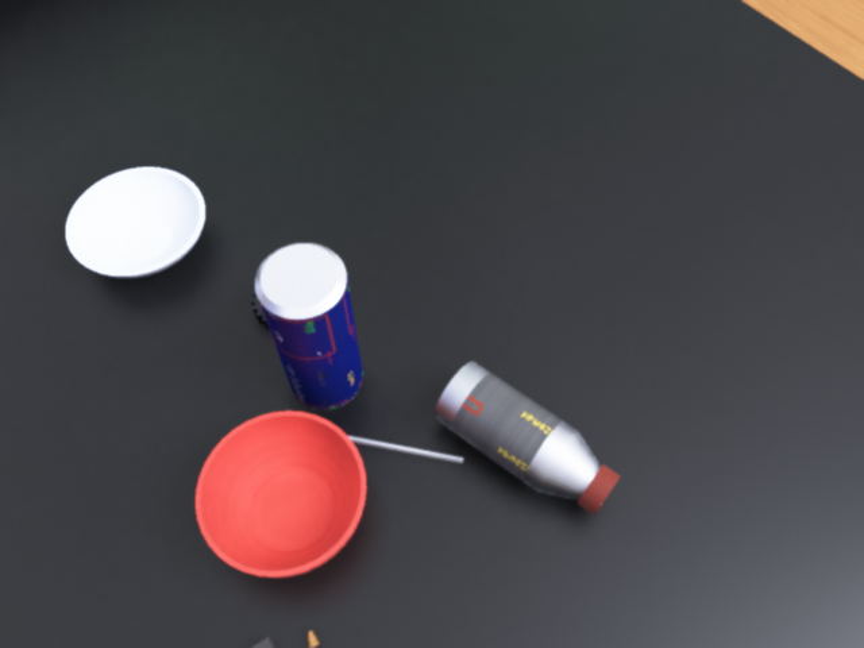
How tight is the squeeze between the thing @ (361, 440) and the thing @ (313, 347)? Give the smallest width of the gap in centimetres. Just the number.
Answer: 2
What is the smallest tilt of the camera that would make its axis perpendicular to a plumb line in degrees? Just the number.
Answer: 60
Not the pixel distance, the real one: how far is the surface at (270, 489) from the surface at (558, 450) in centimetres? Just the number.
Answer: 19
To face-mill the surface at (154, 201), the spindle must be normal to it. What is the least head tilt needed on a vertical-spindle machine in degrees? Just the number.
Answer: 35
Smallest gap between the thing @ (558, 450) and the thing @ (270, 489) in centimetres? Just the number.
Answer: 6
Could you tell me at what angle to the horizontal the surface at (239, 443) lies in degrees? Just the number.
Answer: 76
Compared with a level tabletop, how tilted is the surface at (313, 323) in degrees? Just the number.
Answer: 89
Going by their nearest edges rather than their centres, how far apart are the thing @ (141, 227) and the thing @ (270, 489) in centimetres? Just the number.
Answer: 16
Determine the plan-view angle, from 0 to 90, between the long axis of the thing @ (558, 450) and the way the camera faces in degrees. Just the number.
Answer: 53
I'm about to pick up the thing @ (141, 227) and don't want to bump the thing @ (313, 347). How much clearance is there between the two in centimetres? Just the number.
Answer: 12
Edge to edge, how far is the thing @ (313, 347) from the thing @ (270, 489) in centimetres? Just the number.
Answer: 2
